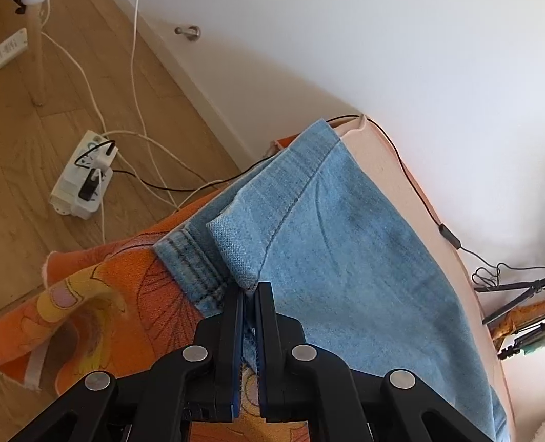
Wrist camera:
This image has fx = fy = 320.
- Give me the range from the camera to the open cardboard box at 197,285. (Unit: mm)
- no open cardboard box in this image
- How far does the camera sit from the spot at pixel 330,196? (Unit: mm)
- 216 mm
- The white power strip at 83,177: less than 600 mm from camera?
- yes
